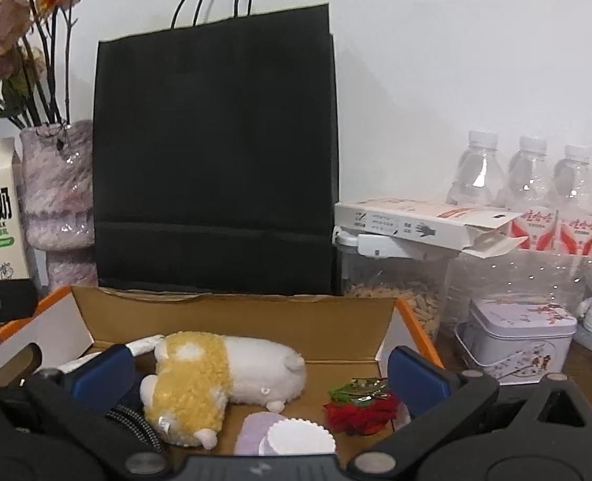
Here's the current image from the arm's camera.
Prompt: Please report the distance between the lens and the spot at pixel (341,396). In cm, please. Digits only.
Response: 26.4

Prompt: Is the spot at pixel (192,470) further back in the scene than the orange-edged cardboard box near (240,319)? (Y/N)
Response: N

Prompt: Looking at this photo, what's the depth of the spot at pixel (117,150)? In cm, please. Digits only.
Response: 36.1

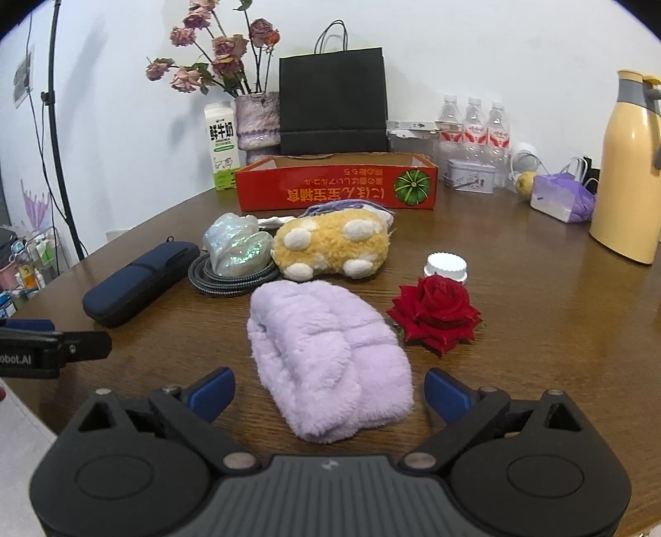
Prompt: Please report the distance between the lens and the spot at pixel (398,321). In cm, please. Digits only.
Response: 20.4

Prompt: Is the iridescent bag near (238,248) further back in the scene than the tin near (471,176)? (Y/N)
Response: N

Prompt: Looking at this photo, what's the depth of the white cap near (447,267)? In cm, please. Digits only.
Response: 25.7

